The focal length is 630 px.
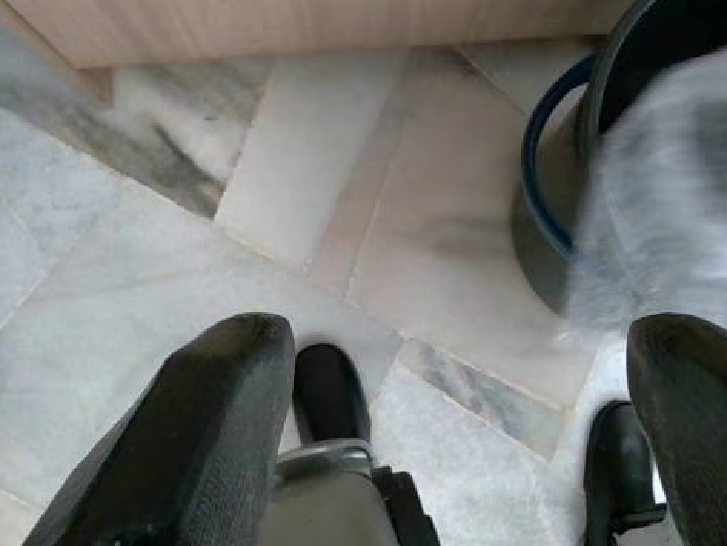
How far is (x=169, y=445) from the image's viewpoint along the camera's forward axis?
6.5cm

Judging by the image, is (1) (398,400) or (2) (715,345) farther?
(1) (398,400)

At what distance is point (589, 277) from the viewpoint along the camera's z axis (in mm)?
361

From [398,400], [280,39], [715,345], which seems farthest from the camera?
[398,400]

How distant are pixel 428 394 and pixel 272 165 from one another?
0.29 m

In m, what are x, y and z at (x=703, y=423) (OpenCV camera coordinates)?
(0.042, 0.019, 0.075)

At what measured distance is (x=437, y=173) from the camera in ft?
2.21

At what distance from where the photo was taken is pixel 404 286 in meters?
0.66

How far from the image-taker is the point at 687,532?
3.15 inches

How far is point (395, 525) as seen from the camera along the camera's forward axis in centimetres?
21.3

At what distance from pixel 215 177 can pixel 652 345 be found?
0.62 m

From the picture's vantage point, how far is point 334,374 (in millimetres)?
626

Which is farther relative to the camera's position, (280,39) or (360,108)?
(360,108)

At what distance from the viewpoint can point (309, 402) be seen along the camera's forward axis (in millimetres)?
617

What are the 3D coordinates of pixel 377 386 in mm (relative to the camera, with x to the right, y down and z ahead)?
(15, 118, 648)

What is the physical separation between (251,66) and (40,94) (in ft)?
0.70

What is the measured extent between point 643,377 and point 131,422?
0.237 feet

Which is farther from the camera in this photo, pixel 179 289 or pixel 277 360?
pixel 179 289

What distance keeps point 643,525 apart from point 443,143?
435 mm

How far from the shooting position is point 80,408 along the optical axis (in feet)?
2.13

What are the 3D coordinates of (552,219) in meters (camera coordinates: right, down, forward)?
(0.124, -0.035, 0.405)

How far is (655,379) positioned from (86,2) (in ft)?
1.64

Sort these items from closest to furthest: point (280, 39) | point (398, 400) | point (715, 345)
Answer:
point (715, 345) < point (280, 39) < point (398, 400)
